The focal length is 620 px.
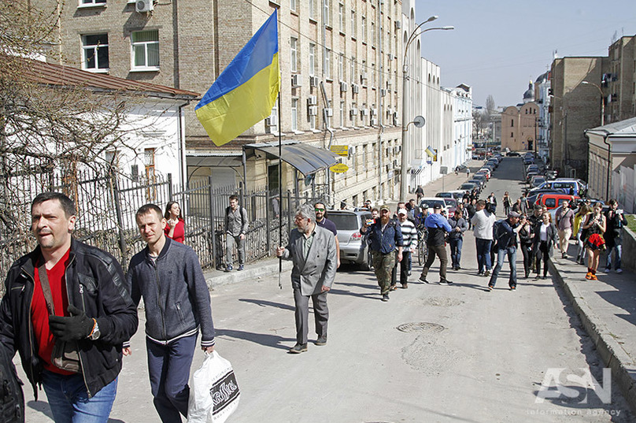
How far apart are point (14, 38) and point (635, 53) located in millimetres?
63687

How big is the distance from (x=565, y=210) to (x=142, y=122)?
40.8 ft

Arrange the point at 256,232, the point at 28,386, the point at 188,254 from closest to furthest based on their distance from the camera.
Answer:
the point at 188,254 → the point at 28,386 → the point at 256,232

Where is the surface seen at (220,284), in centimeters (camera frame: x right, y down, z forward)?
(-202, 151, 1277)

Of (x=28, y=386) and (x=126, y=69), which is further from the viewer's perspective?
(x=126, y=69)

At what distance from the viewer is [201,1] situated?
23.6 meters

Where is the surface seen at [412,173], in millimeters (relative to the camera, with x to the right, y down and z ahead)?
(8974, -3575, 58688)

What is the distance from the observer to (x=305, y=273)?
7668 mm

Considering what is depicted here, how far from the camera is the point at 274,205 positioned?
18281 mm

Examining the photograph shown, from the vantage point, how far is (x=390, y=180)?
1949 inches

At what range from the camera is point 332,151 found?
101 feet

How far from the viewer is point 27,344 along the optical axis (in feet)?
11.8

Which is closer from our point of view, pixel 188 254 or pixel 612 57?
pixel 188 254

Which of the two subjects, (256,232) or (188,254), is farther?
(256,232)

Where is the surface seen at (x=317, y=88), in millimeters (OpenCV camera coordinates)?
(-20, -6214, 31391)

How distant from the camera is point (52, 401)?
3.82m

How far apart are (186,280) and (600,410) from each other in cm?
418

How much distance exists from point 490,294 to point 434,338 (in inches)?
179

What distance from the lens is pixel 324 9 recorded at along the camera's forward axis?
31.4 m

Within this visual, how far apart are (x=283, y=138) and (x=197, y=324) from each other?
2205 cm

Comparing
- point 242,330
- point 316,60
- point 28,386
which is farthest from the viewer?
point 316,60

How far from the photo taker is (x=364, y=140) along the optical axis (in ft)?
134

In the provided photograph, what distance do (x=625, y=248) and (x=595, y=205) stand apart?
2.27m
